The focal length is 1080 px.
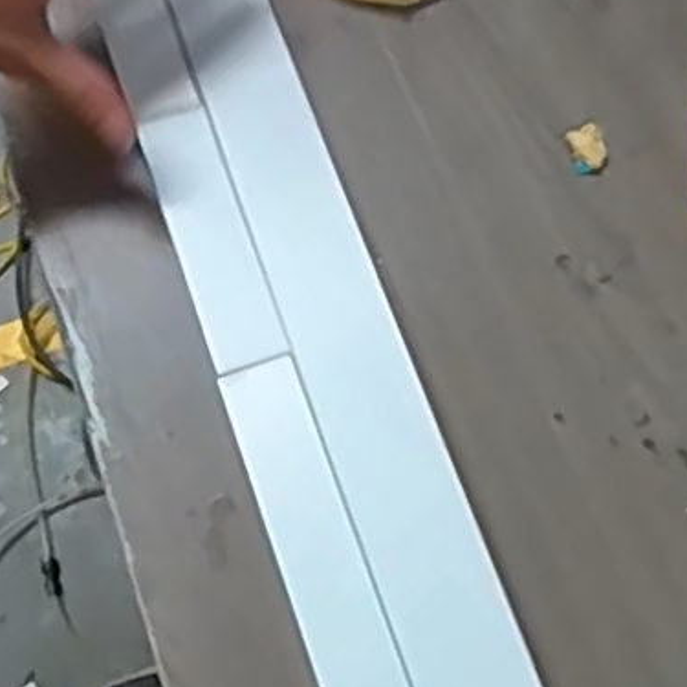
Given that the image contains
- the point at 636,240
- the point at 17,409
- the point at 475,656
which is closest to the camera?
the point at 475,656

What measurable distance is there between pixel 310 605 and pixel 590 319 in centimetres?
18.5

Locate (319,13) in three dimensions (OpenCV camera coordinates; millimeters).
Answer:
(-12, -169, 544)

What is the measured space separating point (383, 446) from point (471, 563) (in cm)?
6.2

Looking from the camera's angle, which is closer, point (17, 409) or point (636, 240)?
point (636, 240)

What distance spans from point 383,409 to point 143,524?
11.6 cm

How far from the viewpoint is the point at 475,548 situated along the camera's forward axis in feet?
1.54

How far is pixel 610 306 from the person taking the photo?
0.51 m

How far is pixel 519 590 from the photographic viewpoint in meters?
0.46

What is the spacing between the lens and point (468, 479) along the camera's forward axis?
483 millimetres

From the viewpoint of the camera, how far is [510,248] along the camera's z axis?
0.52 metres

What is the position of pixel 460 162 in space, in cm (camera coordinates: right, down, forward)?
(5.8, -9.0, 52.7)

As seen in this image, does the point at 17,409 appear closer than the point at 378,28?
No

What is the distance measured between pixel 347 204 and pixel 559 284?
10.9cm

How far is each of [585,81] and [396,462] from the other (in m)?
0.22

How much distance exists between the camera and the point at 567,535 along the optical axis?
0.48 m

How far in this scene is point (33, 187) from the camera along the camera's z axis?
0.52 metres

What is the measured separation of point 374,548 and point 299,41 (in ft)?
0.81

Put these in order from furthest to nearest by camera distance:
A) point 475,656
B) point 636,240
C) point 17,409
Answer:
point 17,409 → point 636,240 → point 475,656

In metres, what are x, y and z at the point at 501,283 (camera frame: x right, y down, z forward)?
(0.075, -0.029, 0.513)

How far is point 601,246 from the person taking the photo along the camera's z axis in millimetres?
522

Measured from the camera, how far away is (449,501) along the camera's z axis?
18.79 inches

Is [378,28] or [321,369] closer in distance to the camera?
[321,369]
